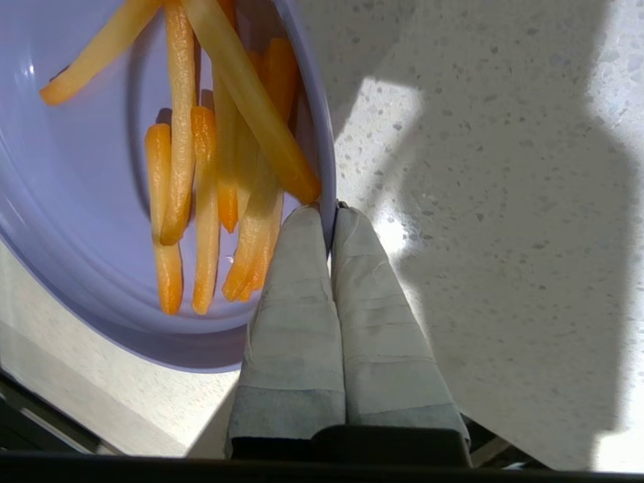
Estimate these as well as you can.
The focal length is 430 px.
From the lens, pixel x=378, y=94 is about 20.1 centimetres away.
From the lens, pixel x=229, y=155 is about 14.3 centimetres away.
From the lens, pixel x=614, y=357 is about 23.7 centimetres away.
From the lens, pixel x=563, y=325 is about 23.6 centimetres away.
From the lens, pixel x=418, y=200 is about 22.3 centimetres away.
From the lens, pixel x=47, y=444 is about 48.9 centimetres away.
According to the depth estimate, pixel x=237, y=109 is 13.6 centimetres from the camera.
